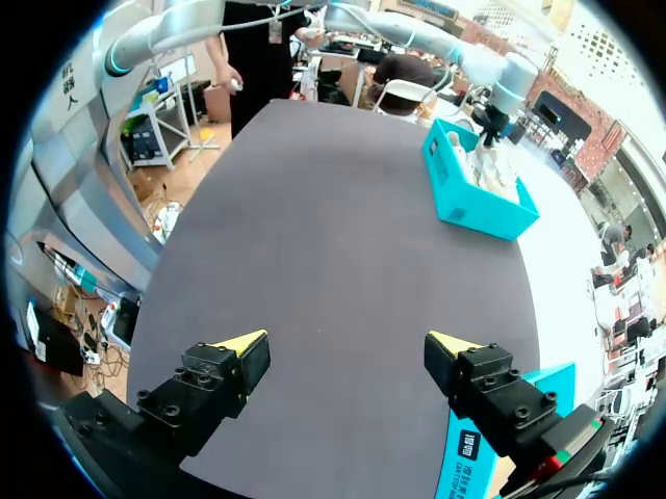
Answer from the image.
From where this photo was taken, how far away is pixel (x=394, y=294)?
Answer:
41.0 centimeters
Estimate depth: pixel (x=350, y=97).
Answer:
205.4 centimeters
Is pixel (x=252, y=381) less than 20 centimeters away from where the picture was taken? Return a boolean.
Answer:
true
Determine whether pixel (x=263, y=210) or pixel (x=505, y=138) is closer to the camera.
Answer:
pixel (x=263, y=210)
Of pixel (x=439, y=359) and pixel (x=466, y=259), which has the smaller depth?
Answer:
pixel (x=439, y=359)
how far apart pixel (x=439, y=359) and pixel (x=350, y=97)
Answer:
271.9 centimeters
